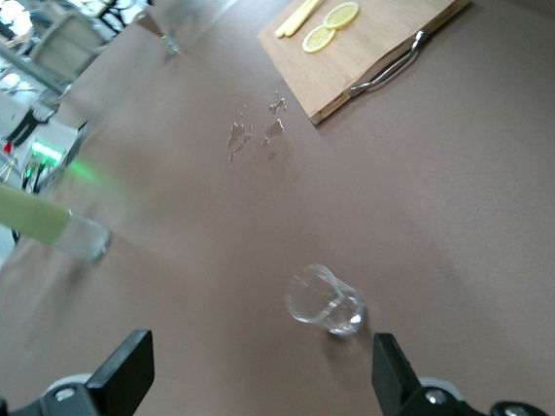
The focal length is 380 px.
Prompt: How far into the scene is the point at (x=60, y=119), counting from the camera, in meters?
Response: That's 1.500 meters.

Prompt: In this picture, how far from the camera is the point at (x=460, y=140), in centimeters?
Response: Depth: 36.2 centimeters.

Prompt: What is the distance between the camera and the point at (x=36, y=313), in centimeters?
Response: Maybe 75.9 centimeters.

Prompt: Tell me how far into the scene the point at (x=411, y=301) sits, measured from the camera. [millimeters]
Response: I'd say 317 millimeters.

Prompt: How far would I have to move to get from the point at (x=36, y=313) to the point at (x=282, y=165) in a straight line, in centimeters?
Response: Somewhere around 60.5 centimeters.

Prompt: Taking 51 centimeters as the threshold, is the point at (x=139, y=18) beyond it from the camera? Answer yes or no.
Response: Yes.

